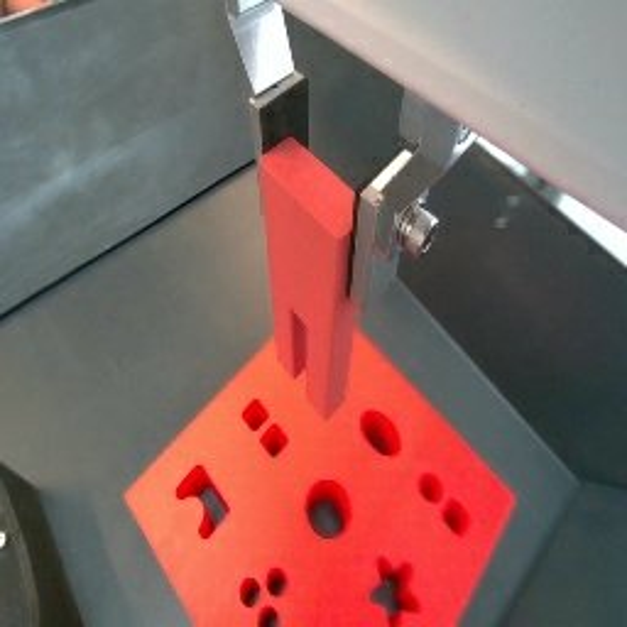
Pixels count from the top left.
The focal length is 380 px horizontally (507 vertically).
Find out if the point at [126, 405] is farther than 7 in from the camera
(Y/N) Y.
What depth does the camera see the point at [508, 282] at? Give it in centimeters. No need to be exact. 37 cm or so.
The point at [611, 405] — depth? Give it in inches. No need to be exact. Approximately 13 in.
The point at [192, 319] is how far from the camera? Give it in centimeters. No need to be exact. Its depth is about 44 cm.
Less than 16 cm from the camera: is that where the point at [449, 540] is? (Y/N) N.
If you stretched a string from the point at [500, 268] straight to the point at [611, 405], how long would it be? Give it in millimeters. Looks like 127 mm.
